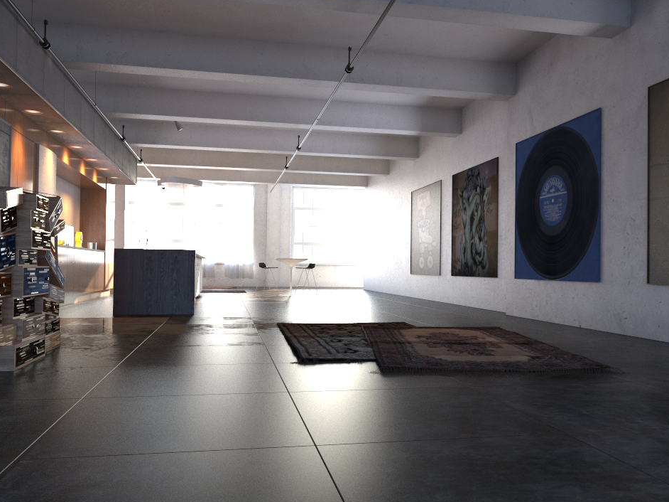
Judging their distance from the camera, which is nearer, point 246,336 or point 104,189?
point 246,336

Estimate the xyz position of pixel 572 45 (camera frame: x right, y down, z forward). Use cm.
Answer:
(313, -271, 819)

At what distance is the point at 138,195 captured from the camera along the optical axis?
22732 millimetres

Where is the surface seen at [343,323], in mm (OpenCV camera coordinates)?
(117, 928, 8087)

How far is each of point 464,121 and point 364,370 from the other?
30.2ft

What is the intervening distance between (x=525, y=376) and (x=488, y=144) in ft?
25.7

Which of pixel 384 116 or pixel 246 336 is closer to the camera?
pixel 246 336

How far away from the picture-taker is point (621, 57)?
714 cm

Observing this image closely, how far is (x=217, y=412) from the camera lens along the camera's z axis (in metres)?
3.11

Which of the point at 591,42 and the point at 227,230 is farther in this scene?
the point at 227,230

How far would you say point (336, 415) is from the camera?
120 inches

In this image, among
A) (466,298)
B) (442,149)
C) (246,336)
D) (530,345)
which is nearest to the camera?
(530,345)

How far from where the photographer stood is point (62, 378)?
4017 millimetres

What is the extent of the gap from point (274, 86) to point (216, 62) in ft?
8.08

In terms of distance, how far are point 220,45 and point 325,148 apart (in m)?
6.30

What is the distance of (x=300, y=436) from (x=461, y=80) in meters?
8.08

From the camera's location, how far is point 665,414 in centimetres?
306

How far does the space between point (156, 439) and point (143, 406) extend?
2.19ft

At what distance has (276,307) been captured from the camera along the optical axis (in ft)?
36.9

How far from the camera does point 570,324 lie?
808 centimetres

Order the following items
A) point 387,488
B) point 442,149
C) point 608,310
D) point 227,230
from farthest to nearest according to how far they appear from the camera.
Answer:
point 227,230 → point 442,149 → point 608,310 → point 387,488

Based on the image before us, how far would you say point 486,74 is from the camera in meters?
9.74

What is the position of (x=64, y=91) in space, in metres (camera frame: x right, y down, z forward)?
(-3.68, -2.18, 8.79)
